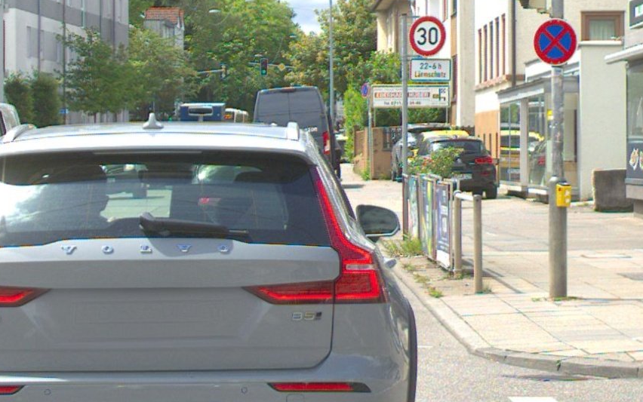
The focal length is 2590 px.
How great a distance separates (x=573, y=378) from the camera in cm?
1657

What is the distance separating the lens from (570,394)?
15.1 m

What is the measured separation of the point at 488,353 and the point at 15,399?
1046 cm

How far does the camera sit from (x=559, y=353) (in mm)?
17501

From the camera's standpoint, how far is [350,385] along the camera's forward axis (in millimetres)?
8277

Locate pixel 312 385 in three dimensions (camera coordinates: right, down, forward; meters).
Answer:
(-0.03, 0.58, 8.26)

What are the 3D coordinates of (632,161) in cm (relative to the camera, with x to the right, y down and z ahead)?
(610, -76, 5077)

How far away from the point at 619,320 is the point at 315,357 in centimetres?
1240

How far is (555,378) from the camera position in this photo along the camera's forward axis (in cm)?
1662

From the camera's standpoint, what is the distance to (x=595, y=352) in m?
17.3

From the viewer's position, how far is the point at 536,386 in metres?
15.8

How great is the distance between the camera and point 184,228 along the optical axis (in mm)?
10007

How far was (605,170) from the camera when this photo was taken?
50.9 metres

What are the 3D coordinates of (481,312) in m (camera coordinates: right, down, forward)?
(1.35, 0.94, 21.85)

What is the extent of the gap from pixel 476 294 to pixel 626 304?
6.94ft
